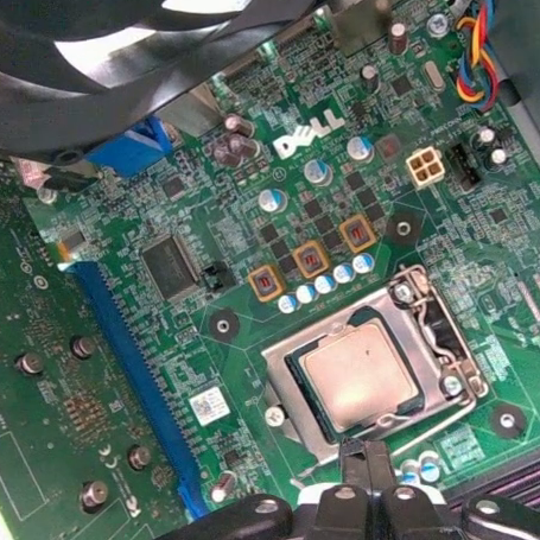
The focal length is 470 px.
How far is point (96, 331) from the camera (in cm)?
16.7
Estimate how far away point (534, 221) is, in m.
0.16
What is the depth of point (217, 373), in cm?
17.6
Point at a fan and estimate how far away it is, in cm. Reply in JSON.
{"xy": [39, 106], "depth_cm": 10.8}
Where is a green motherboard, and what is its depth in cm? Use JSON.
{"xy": [186, 246], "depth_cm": 17.7}
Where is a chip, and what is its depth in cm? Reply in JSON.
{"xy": [165, 260], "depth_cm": 17.6}
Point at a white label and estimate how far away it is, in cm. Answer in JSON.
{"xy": [208, 405], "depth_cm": 17.7}
